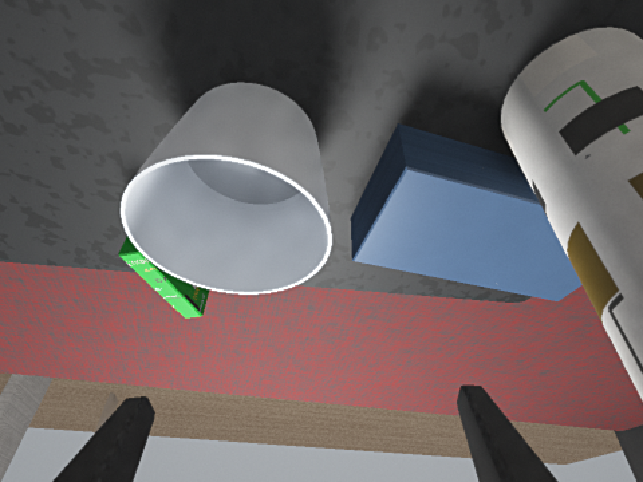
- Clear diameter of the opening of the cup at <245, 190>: 7.0 centimetres
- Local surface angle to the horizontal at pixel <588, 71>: 90 degrees
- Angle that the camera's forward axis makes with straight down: 49 degrees
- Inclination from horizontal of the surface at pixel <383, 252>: 0 degrees
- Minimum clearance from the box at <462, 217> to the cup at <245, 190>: 2.4 centimetres
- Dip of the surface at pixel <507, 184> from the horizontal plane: 90 degrees
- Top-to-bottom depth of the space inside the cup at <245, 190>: 4.9 centimetres
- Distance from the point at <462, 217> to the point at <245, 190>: 10.2 centimetres
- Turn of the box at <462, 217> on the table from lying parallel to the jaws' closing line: 19 degrees
